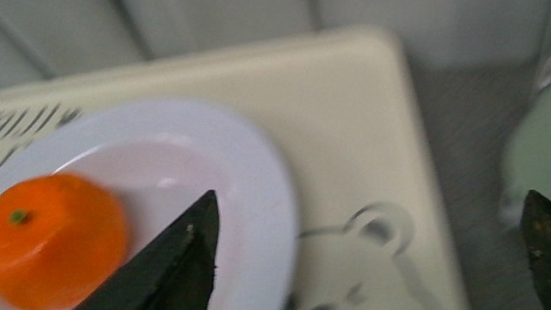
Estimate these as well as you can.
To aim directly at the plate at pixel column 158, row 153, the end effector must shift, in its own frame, down.
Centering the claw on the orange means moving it 14.4 cm left and 10.9 cm down.
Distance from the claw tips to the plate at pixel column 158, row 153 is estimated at 25.8 cm.
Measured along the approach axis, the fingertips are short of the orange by 9.0 cm.
